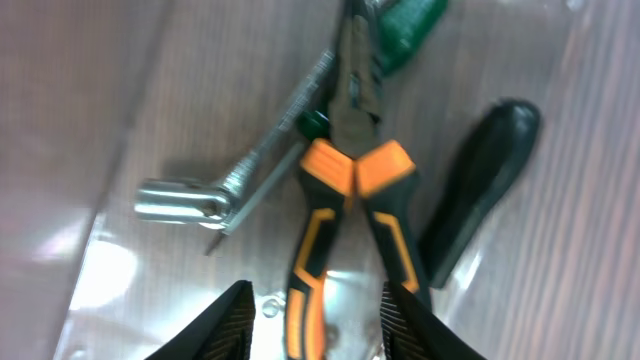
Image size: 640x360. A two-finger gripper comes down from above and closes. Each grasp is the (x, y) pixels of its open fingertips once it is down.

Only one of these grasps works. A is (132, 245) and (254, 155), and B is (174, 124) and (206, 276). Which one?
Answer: B

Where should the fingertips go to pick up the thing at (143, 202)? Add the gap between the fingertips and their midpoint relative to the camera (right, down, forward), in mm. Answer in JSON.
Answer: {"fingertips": [[186, 250], [199, 152]], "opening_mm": 41, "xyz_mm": [-52, 9, 132]}

